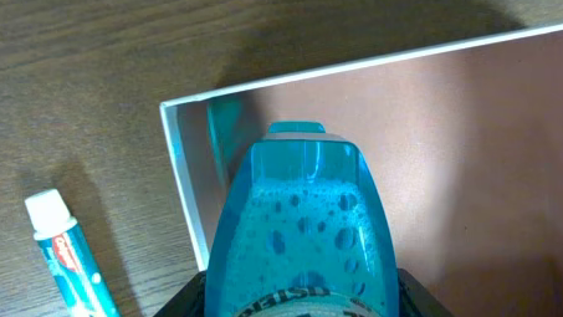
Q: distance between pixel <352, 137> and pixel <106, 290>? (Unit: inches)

Looks like 6.8 in.

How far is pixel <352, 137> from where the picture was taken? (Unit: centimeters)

I'd say 23.7 cm.

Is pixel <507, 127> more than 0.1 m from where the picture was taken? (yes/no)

yes

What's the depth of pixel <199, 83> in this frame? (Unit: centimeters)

It's 23.1 cm away.

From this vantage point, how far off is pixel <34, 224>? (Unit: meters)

Looks like 0.232 m.

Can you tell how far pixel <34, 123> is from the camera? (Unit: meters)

Close to 0.238 m.

